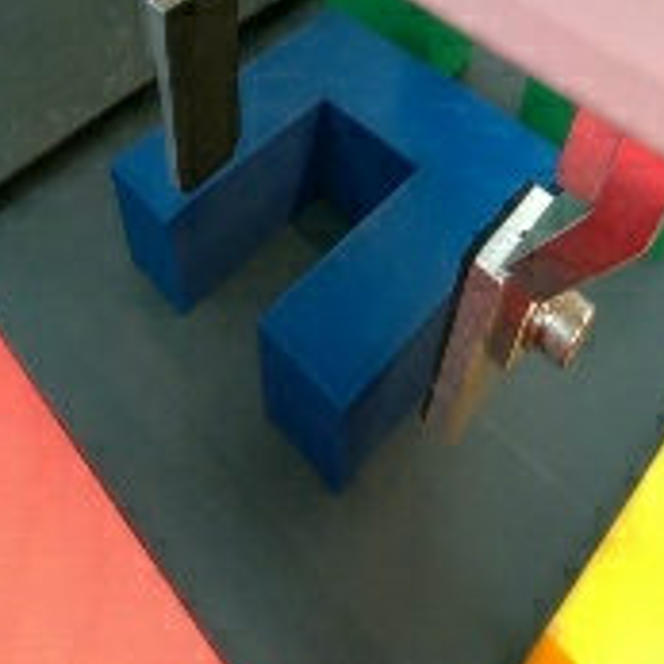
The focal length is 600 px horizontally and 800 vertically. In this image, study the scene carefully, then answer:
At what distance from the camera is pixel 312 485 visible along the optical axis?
6.40 inches

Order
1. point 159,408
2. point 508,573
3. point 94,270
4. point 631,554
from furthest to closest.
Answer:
point 94,270
point 159,408
point 508,573
point 631,554

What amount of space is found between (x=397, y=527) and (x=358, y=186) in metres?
0.09

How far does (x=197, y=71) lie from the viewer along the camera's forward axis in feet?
0.53

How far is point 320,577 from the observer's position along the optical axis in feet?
0.49

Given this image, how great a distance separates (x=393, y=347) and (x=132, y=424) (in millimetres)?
78

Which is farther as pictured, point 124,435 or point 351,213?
point 351,213

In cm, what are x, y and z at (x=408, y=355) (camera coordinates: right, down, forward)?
(1.9, 0.5, 15.6)

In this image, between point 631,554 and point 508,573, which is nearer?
point 631,554

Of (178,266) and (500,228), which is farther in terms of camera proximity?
(178,266)

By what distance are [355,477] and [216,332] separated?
2.28 inches

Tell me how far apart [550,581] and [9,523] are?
0.12 metres

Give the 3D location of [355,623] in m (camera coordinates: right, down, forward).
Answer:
(0.006, 0.053, 0.144)

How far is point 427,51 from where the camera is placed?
24.5 cm

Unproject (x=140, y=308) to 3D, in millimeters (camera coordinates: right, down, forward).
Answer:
(-63, -6, 193)

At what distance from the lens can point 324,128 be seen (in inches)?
8.20

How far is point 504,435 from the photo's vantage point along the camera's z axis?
0.17m

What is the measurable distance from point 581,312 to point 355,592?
71mm

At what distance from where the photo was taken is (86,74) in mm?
231

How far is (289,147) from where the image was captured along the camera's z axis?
0.20m

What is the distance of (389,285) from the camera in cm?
15.9

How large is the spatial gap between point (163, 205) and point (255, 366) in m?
0.04

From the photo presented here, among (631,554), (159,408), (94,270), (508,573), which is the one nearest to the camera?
(631,554)
